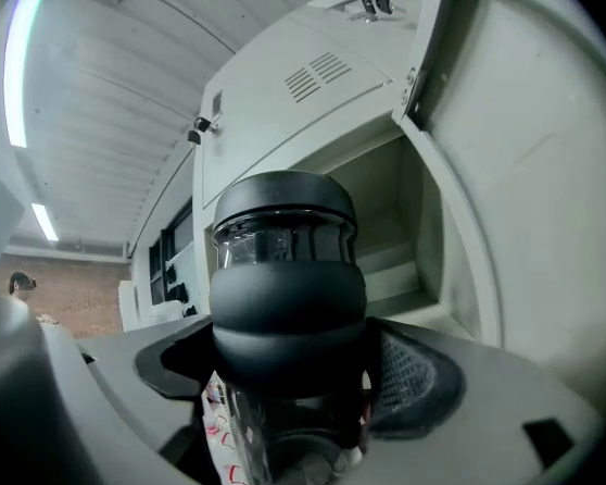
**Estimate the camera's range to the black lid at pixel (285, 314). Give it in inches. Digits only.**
2.9

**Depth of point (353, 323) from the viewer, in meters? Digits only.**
0.089

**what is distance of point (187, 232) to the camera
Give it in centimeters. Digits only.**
217.9

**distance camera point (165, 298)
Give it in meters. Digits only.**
2.164

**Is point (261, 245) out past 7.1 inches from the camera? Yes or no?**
no

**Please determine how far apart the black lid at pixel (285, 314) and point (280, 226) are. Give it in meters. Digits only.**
0.043

